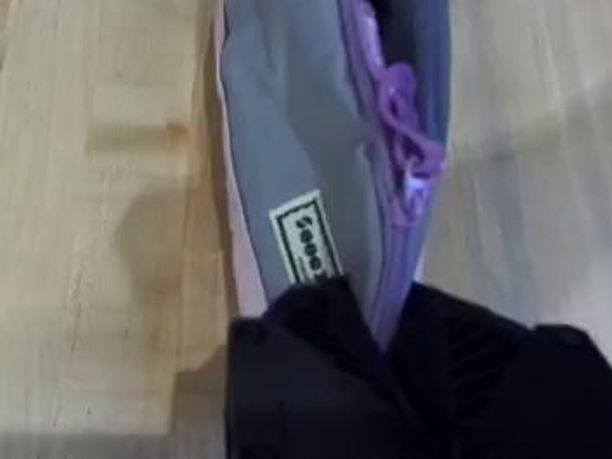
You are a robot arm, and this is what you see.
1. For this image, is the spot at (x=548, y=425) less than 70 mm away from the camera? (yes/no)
no
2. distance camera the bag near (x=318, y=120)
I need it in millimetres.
196
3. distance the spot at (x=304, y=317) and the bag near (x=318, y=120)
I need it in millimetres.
64
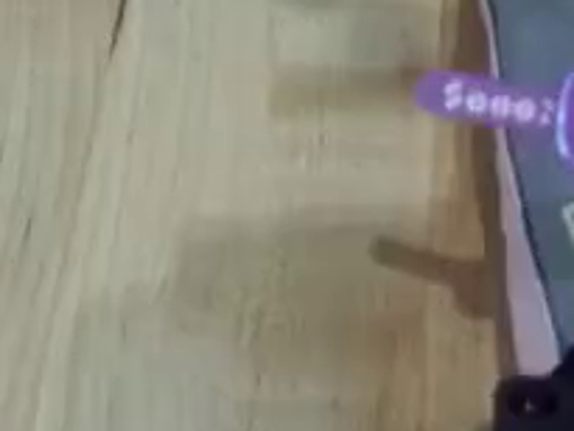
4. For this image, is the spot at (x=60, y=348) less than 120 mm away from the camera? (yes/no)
no
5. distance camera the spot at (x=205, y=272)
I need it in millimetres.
271
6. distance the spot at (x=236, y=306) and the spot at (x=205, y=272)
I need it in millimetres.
12
